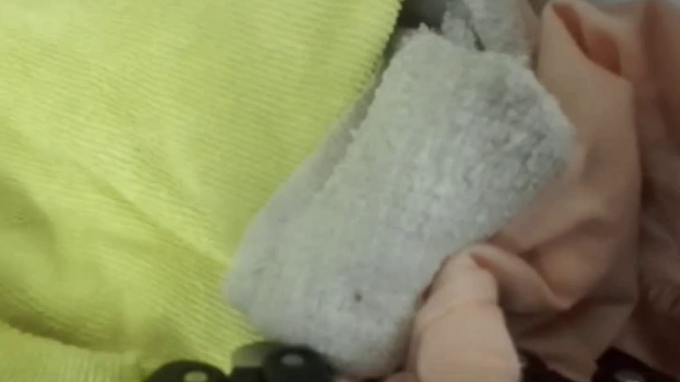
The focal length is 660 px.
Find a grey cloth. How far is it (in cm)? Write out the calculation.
Location: (415, 182)
Opposite edges: (310, 346), (520, 18)
Apparent span = sqrt((520 - 310)^2 + (346 - 18)^2) = 389 px
True span ≈ 8.3 cm
Depth = focal length * true span / apparent span = 660 * 8.3 / 389 = 14.1 cm
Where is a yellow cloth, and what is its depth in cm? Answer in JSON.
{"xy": [70, 91], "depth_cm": 16.8}
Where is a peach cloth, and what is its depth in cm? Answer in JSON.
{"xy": [469, 354], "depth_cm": 11.9}
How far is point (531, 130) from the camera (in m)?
0.13
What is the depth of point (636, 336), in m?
0.15
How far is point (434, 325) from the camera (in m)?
0.13
